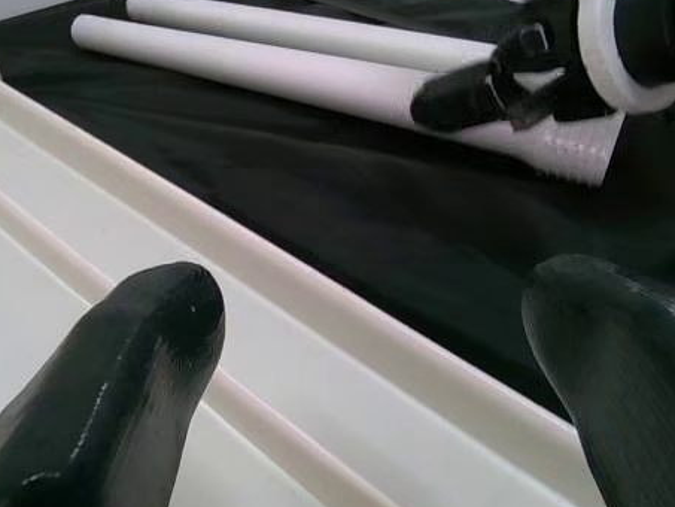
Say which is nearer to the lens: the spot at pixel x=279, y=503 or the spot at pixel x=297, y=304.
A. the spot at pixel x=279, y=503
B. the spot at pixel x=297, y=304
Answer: A. the spot at pixel x=279, y=503
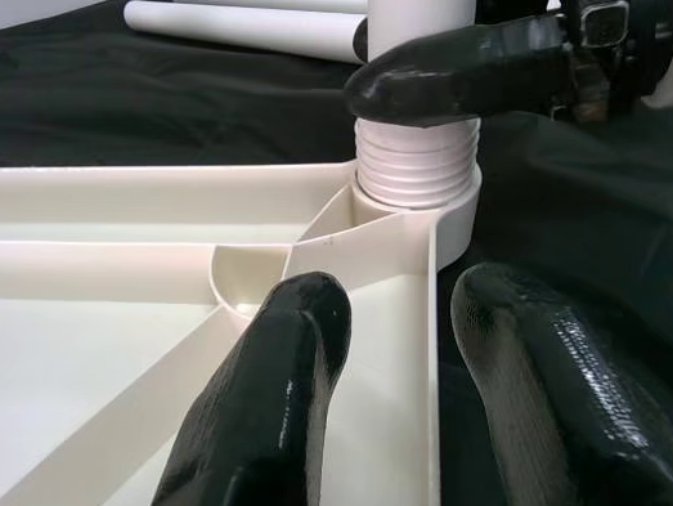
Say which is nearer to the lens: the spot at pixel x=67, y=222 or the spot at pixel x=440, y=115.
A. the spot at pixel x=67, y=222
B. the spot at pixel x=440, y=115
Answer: B. the spot at pixel x=440, y=115
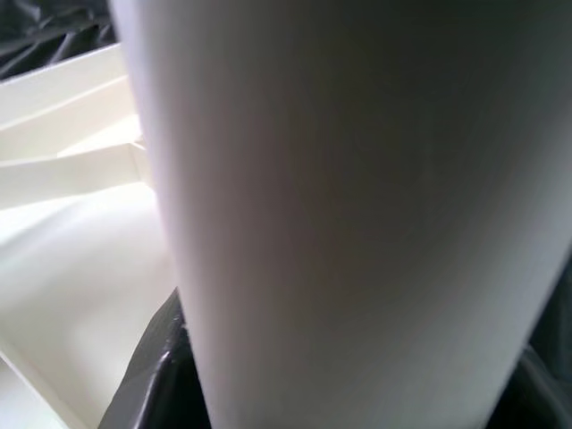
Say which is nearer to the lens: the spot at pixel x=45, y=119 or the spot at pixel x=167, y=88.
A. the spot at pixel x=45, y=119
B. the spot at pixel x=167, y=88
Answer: B. the spot at pixel x=167, y=88
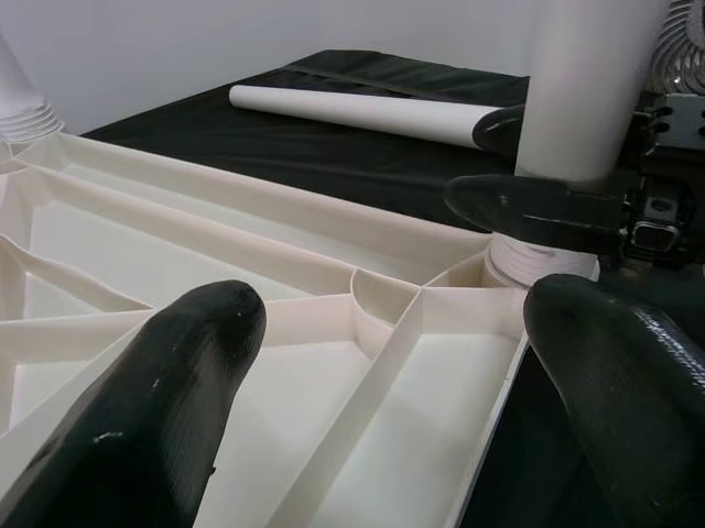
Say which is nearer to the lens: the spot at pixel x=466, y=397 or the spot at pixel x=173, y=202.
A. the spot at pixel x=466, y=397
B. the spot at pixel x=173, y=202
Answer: A. the spot at pixel x=466, y=397
